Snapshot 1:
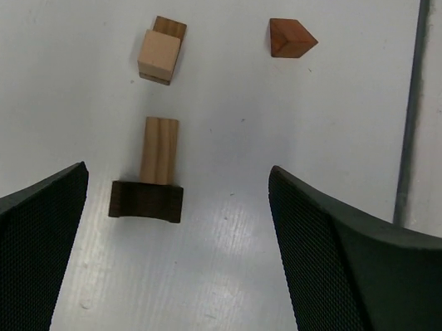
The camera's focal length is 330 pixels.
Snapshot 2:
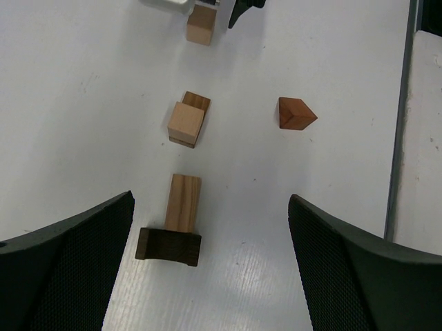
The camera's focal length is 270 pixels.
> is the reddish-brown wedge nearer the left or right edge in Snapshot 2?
right
